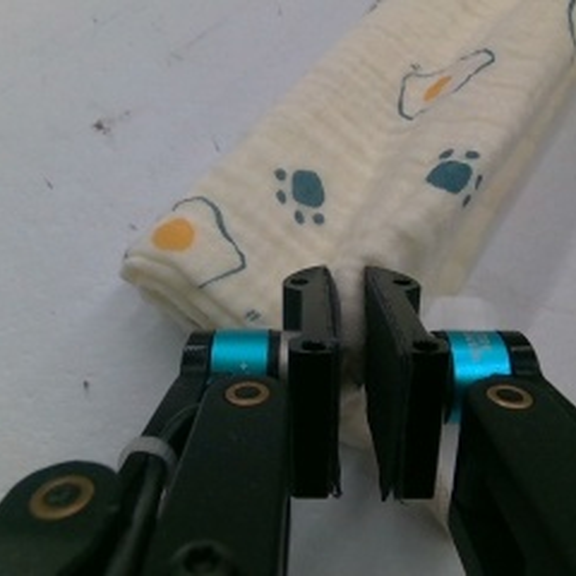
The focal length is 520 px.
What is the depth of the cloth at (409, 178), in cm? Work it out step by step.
True size ≈ 7.2 cm
Edges: (282, 102), (491, 227)
Size in the image = √((491 − 282)² + (227 − 102)²) = 244 px
Distance = focal length × true size / size in the image = 520 × 7.2 / 244 = 15.3 cm
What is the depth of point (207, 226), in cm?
11.3
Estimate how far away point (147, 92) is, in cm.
18.1
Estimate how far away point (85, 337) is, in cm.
13.3
